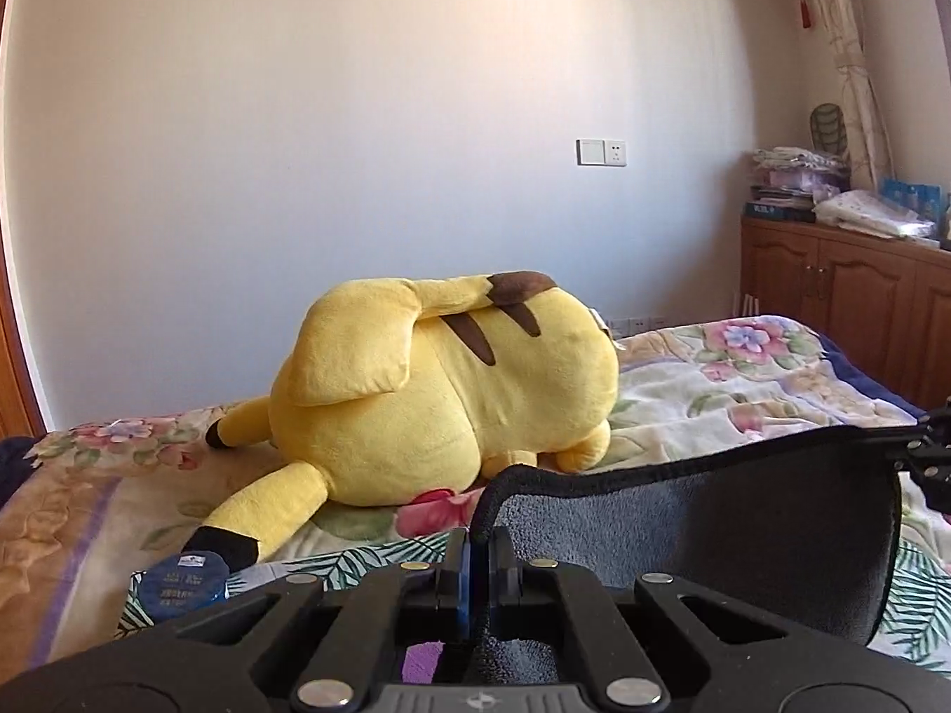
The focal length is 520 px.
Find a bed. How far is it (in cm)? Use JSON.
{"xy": [745, 383], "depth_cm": 76.8}
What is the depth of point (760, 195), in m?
1.556
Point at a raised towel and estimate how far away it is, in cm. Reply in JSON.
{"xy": [724, 530], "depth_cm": 20.4}
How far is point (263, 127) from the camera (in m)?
1.194
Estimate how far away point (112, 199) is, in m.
1.131
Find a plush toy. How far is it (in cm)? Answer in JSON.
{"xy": [451, 411], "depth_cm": 51.7}
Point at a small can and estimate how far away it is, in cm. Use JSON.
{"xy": [184, 589], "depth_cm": 28.6}
